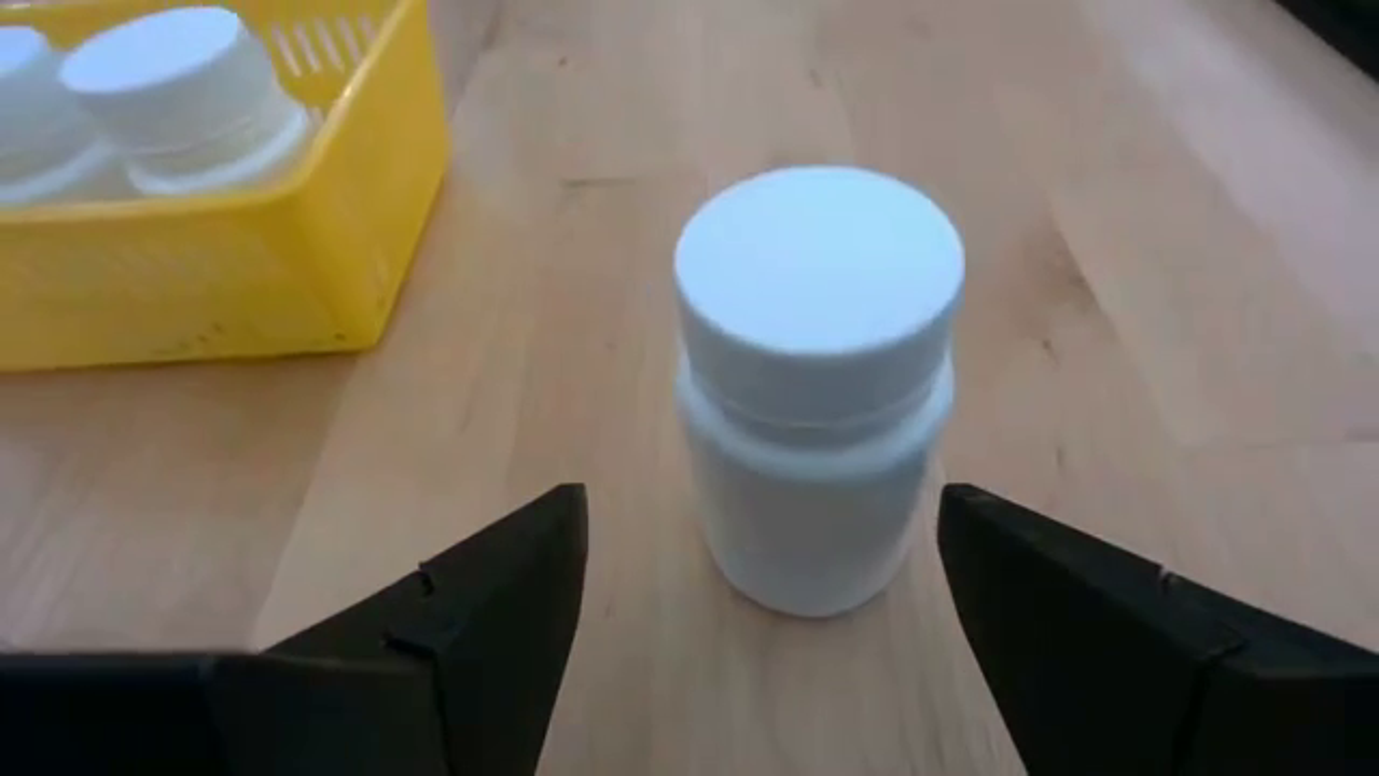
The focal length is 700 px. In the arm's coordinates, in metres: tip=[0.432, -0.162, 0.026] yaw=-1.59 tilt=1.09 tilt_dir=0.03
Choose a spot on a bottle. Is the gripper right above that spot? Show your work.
Bottle: at (822, 248)
Where the gripper would land: (760, 512)
Gap right in the image ≈ 0.010 m
Gap up in the image ≈ 0.015 m
Image right, in the arm's axes = (cos(yaw), sin(yaw)) = (cos(-1.59), sin(-1.59)) = (-0.019, -1.000)
Image up, in the arm's axes = (-sin(yaw), cos(yaw)) = (1.000, -0.019)
Move = gap right × image right + gap up × image up = 0.010 × (-0.019, -1.000) + 0.015 × (1.000, -0.019) = (0.015, -0.010) m
Target = tip + move = (0.432, -0.162) + (0.015, -0.010) = (0.447, -0.172) m
Length of the move = √(0.015² + (-0.010)²) = 0.018 m
Lined up (within 0.02 m)? 0.018 < 0.02, so yes
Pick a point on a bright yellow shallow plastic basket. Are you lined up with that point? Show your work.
Bright yellow shallow plastic basket: at (255, 270)
Where the gripper would land: (760, 512)
Gap right in the image ≈ -0.105 m
Gap up in the image ≈ 0.061 m
Image right, in the arm's axes = (cos(yaw), sin(yaw)) = (cos(-1.59), sin(-1.59)) = (-0.019, -1.000)
Image up, in the arm's axes = (-sin(yaw), cos(yaw)) = (1.000, -0.019)
Move = gap right × image right + gap up × image up = -0.105 × (-0.019, -1.000) + 0.061 × (1.000, -0.019) = (0.063, 0.104) m
Target = tip + move = (0.432, -0.162) + (0.063, 0.104) = (0.495, -0.058) m
Length of the move = √(0.063² + 0.104²) = 0.122 m
Lined up (within 0.02 m)? 0.122 ≥ 0.02, so no
